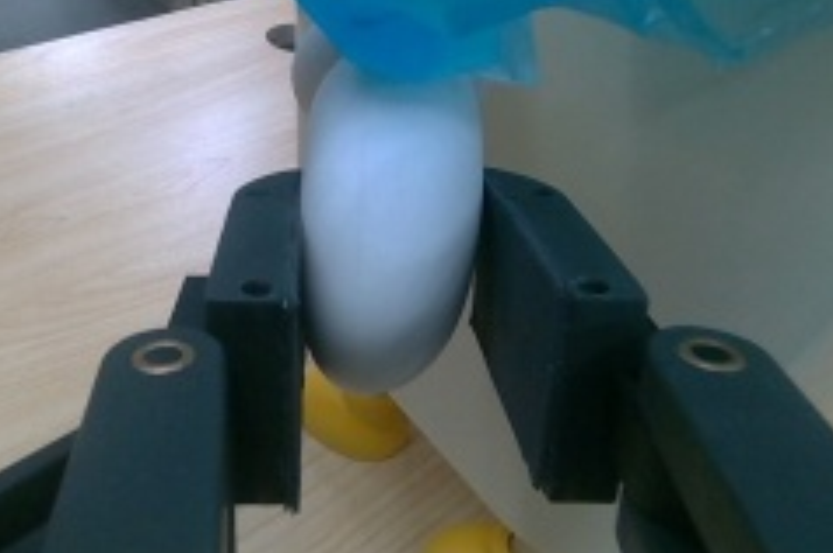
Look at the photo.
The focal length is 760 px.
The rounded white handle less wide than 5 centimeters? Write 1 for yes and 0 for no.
1

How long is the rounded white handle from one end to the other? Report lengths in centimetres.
3.5 centimeters

